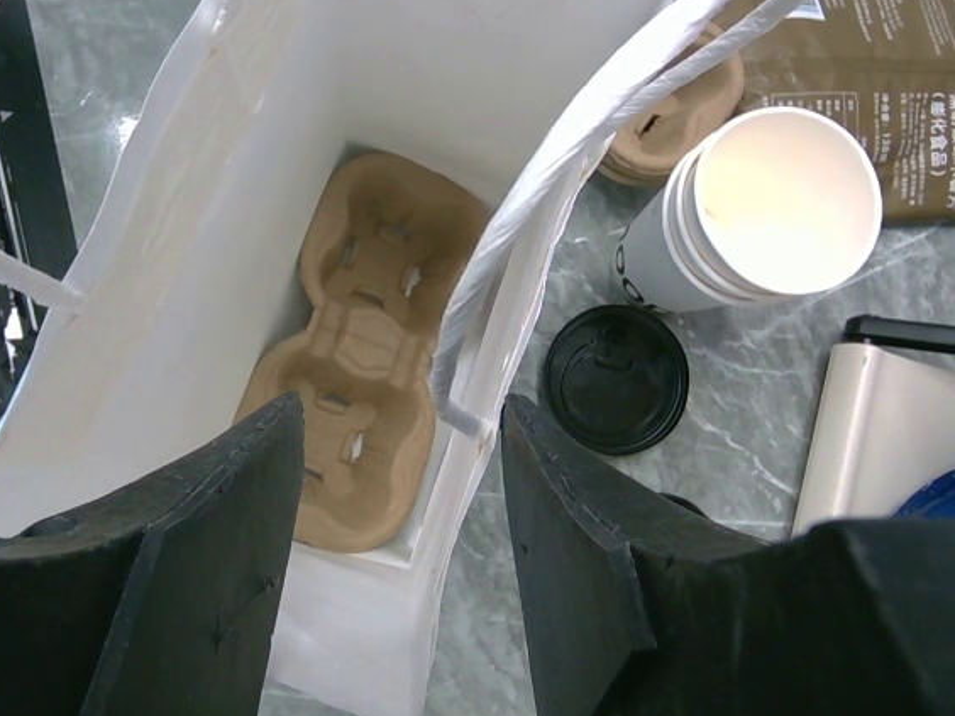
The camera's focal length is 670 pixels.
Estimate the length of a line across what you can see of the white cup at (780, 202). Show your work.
Actual size ≈ 13.0 cm
Endpoints: (622, 238), (878, 181)
Apparent size = √((878 - 622)² + (238 - 181)²) = 262 px
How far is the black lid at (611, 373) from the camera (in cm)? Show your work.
Actual size ≈ 9.2 cm
Endpoints: (564, 327), (670, 432)
Apparent size = √((670 - 564)² + (432 - 327)²) = 149 px
Depth = focal length × actual size / apparent size = 670 × 9.2 / 149 = 41.4 cm
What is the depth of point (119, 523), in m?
0.077
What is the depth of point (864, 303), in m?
0.448
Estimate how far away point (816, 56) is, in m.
0.427
